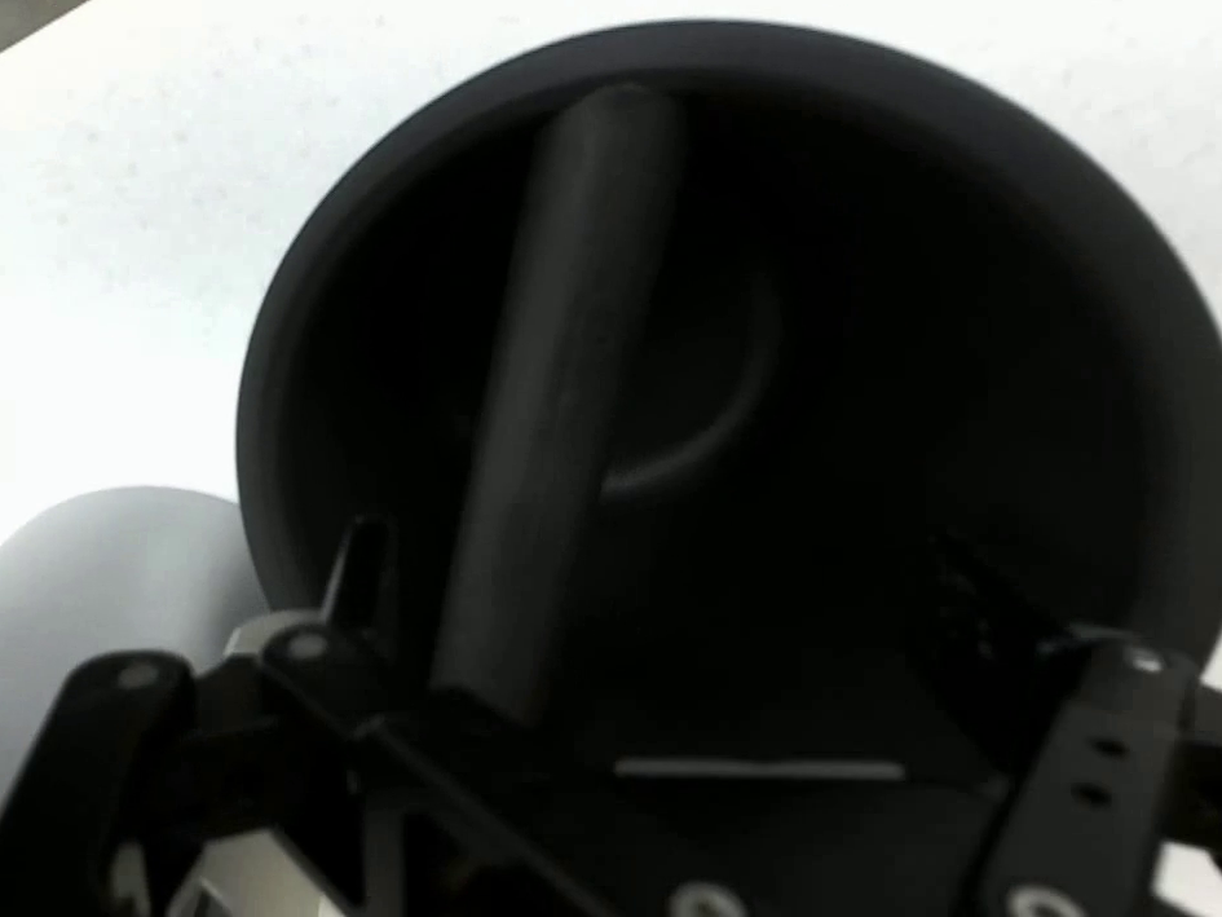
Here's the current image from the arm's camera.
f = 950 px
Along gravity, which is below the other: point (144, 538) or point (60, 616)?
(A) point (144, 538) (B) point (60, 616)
A
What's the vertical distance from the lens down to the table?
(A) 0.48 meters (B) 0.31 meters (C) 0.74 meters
B
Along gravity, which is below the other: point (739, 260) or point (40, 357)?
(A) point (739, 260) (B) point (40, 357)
B
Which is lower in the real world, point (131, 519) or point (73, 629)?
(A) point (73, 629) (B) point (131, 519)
B
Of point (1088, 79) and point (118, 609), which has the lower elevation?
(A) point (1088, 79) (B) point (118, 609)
A
